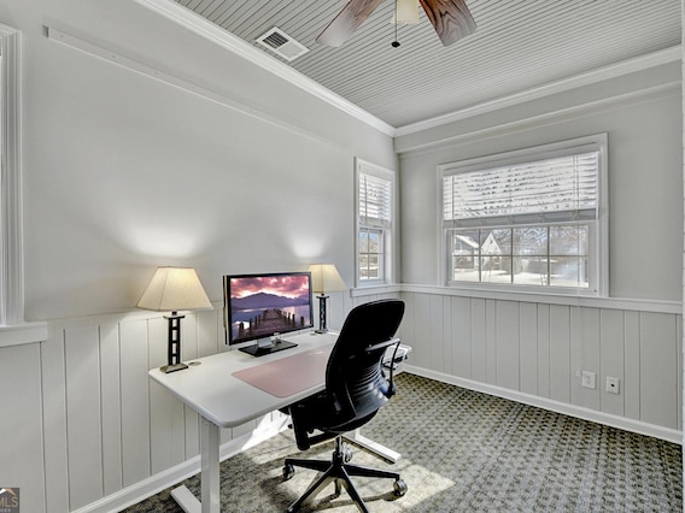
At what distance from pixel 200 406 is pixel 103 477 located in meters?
0.86

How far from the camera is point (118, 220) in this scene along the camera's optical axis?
1.77 metres

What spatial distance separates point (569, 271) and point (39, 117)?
12.0 feet

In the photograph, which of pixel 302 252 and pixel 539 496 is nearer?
pixel 539 496

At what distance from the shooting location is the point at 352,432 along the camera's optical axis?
2.43 metres

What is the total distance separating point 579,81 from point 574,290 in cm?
167

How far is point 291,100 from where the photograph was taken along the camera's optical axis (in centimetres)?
271

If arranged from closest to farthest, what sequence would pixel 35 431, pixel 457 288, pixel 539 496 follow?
pixel 35 431 < pixel 539 496 < pixel 457 288

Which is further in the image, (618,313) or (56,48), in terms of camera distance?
(618,313)

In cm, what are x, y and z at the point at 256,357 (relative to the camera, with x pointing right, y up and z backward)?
(-52, -60, -202)

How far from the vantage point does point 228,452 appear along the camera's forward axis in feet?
7.23

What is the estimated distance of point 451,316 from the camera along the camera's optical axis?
11.7ft

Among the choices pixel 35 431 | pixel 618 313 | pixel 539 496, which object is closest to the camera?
pixel 35 431

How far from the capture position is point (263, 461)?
217 centimetres

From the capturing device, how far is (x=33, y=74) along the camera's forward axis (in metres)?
1.49

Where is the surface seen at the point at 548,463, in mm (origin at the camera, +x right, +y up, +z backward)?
(1287, -1300, -2215)

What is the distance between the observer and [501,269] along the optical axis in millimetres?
3298

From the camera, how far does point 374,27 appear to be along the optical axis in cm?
217

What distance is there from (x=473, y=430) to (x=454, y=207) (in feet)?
6.74

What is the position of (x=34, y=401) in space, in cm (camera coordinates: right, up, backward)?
(-139, -65, -149)

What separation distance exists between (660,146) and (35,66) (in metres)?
3.80

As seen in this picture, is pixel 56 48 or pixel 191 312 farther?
pixel 191 312

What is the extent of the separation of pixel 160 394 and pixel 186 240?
2.94ft
